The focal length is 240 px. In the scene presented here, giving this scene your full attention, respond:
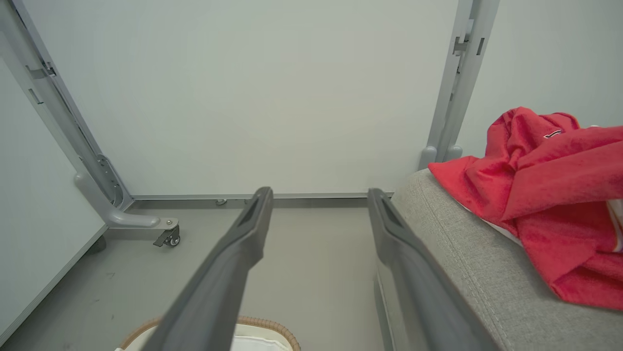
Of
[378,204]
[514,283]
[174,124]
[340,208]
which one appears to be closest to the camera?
[378,204]

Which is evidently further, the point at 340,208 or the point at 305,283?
the point at 340,208

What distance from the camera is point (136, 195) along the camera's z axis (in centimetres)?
79.5

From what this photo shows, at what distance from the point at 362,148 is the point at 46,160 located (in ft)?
2.526

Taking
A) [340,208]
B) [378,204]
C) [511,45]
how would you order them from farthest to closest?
[340,208]
[511,45]
[378,204]

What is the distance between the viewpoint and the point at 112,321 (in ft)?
1.752

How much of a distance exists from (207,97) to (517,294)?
67.1 centimetres

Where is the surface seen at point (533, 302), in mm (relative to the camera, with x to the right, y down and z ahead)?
(193, 110, 196)

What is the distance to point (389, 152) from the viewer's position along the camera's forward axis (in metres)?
0.665

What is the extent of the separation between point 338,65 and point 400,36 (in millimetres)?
144

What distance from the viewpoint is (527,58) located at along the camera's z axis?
0.514 meters

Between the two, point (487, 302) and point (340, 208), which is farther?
point (340, 208)

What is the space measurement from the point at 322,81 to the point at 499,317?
52.5 centimetres

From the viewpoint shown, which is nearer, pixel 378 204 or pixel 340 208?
pixel 378 204

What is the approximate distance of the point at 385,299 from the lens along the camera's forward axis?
0.414m

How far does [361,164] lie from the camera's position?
27.12 inches

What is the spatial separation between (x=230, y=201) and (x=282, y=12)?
0.626 meters

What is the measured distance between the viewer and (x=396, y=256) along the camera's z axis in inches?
2.98

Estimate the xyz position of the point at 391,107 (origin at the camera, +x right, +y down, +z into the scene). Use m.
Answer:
(0.202, -0.170, 0.595)

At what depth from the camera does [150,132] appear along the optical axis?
661mm

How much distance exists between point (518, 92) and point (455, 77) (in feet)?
0.530

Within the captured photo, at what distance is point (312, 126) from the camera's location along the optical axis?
63.3 cm

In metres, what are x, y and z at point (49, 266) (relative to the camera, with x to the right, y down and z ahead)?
(-0.611, 0.215, 0.523)
